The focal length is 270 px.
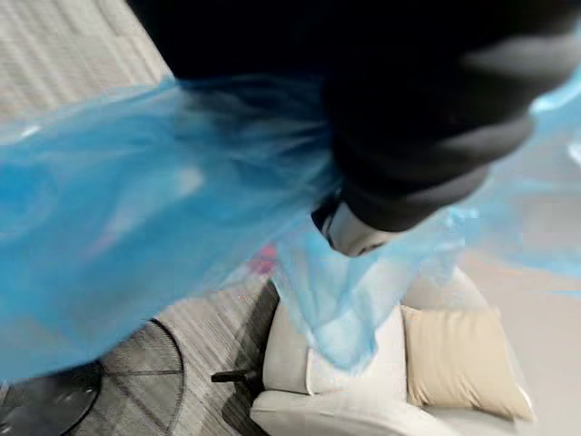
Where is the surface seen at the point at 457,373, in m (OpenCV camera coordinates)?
(0.504, 0.476, 0.883)

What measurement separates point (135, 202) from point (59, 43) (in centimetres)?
91.9

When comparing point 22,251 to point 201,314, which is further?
point 201,314

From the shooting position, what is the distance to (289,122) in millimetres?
90

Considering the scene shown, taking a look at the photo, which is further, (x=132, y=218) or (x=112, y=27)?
(x=112, y=27)

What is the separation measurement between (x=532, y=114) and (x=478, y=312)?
122.3 centimetres

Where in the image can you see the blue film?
(137, 236)

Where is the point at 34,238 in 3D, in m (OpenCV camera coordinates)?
(-0.101, 0.005, 0.103)

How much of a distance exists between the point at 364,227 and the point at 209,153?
0.210ft

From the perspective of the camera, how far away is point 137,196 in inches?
4.32

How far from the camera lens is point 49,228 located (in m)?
0.10

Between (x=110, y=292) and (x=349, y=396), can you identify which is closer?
(x=110, y=292)

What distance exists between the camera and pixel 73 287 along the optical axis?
0.11 m

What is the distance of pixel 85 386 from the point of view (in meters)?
0.57

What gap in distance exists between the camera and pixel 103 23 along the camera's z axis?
31.74 inches

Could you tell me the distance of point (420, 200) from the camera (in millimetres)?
63

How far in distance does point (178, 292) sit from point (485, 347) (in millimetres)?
1133

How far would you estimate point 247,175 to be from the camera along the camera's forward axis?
10.4 cm
